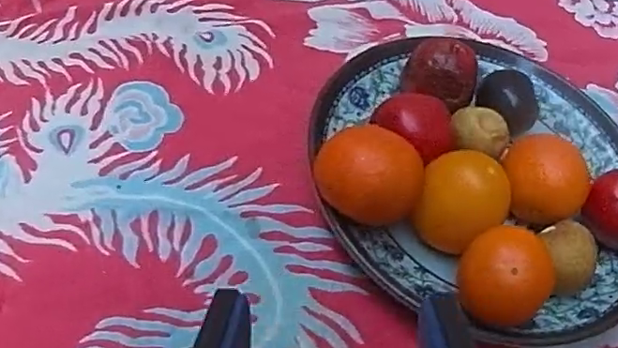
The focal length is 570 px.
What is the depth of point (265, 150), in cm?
21.6
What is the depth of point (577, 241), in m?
0.177
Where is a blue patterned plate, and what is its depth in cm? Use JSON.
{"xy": [393, 257], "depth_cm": 18.7}
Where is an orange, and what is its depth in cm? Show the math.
Location: (466, 193)
Opposite edges: (447, 252), (479, 152)
Apparent size = √((479 - 447)² + (252 - 152)²) = 105 px
Real size ≈ 3.4 cm
Distance from the camera = focal length × real size / apparent size = 570 × 3.4 / 105 = 18.5 cm
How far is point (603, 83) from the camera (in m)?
0.289
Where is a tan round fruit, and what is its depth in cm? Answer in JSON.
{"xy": [570, 245], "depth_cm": 17.6}
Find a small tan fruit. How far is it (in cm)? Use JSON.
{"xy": [482, 130], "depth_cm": 21.1}
